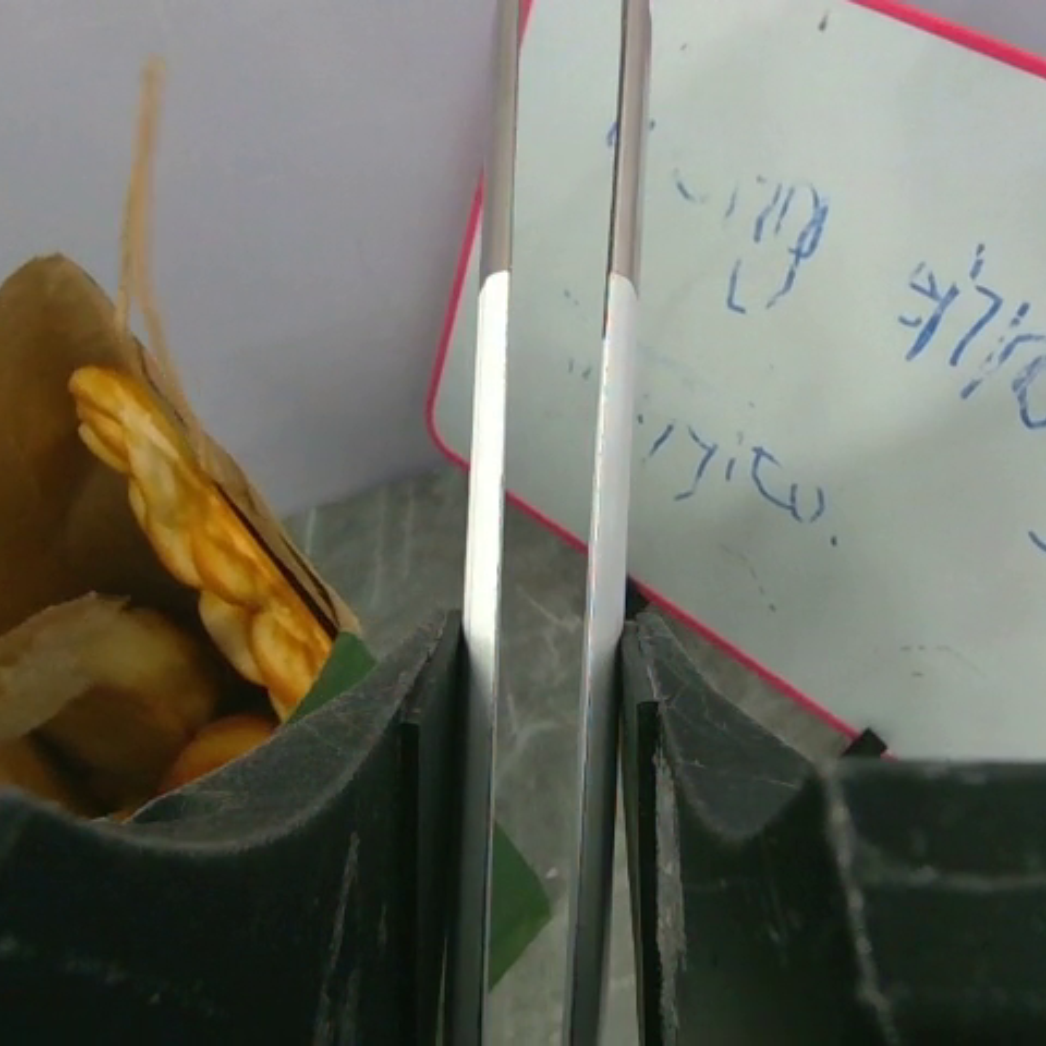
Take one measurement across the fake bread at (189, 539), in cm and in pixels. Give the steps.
Real size ≈ 3.3 cm
Opposite edges: (162, 559), (232, 508)
Size in the image = sqrt((232 - 162)^2 + (559 - 508)^2) = 87 px
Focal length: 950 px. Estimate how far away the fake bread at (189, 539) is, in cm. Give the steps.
Depth = focal length * real size / size in the image = 950 * 3.3 / 87 = 36.0 cm
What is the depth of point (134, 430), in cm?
32.2
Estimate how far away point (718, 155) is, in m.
0.404
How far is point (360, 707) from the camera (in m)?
0.102
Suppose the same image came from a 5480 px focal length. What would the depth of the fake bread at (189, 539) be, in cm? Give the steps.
Depth = focal length * real size / size in the image = 5480 * 3.3 / 87 = 207.9 cm
